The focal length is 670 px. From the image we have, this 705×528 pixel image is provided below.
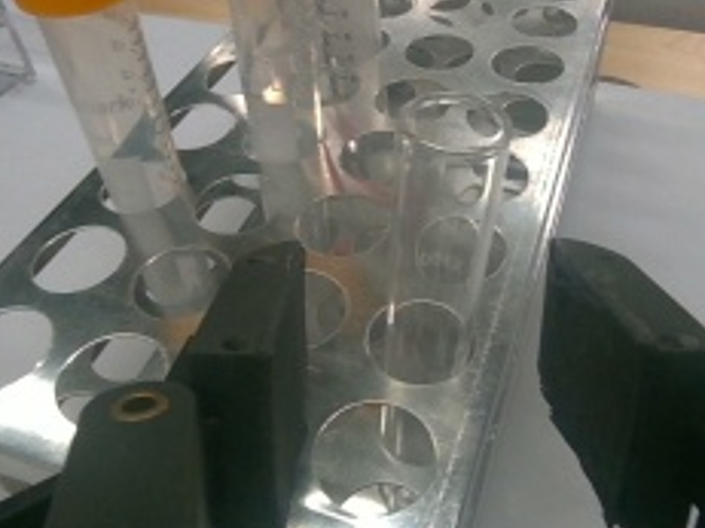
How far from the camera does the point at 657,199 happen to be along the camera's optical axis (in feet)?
0.805

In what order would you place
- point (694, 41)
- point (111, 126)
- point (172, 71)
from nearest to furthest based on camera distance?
point (111, 126), point (172, 71), point (694, 41)

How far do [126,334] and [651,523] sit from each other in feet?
0.292

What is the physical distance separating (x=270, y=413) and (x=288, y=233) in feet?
0.211

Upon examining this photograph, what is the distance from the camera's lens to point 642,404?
7.2cm

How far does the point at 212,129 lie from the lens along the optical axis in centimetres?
16.6

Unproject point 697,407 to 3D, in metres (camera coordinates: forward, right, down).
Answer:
(0.072, 0.039, 0.016)

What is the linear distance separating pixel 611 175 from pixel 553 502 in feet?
0.461

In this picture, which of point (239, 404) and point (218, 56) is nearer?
point (239, 404)

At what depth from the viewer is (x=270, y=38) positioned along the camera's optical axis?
129 millimetres

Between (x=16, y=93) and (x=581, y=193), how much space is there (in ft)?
0.862

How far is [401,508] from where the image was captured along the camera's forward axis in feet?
0.306

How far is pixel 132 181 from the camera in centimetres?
13.7

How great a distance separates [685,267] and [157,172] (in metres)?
0.176

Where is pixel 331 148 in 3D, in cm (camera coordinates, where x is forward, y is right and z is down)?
(15.3, -0.5, -2.6)

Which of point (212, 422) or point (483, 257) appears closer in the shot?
point (212, 422)

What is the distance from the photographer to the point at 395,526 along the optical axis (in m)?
0.092

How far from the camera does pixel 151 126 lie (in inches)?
5.17

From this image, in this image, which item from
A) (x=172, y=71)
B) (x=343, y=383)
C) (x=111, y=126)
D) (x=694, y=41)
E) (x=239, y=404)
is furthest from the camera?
(x=694, y=41)

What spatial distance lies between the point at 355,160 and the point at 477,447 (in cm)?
7.4

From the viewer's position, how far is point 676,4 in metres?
1.804

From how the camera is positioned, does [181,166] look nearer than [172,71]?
Yes

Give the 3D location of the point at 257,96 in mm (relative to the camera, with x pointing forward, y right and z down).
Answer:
(139, -19, -34)
